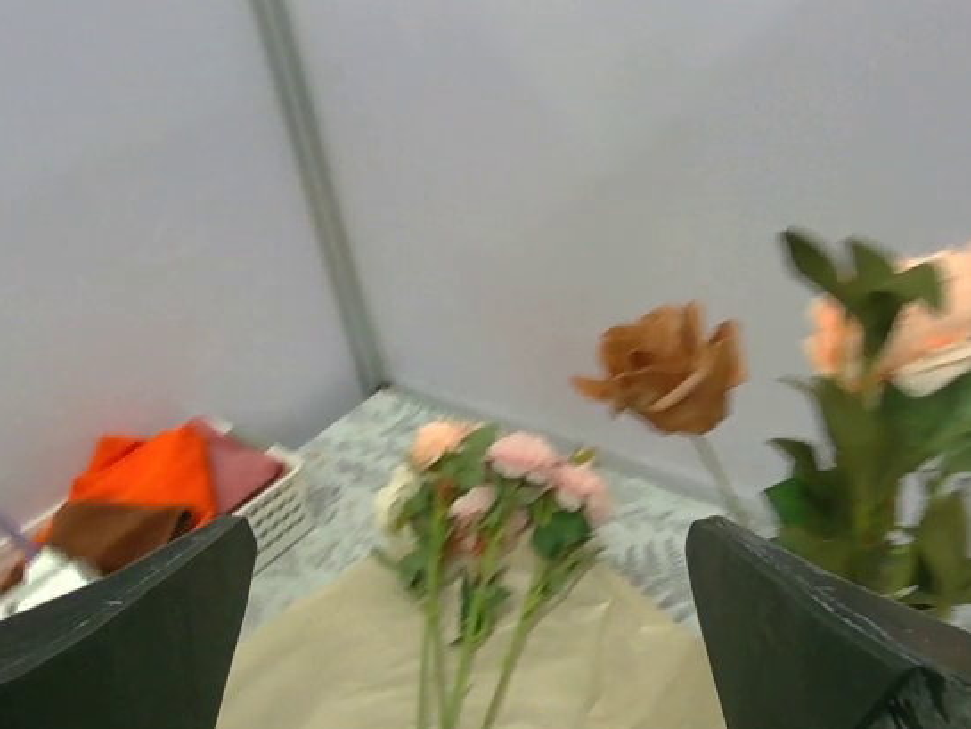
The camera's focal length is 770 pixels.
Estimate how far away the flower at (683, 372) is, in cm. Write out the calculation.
True size ≈ 4.2 cm
Edges: (605, 333), (728, 394)
Size in the image = √((728 - 605)² + (394 - 333)²) = 137 px
Distance = focal length · true size / size in the image = 770 · 4.2 / 137 = 23.6 cm
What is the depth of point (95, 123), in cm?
74.5
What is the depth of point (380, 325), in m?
1.048
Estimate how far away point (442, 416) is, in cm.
99.1
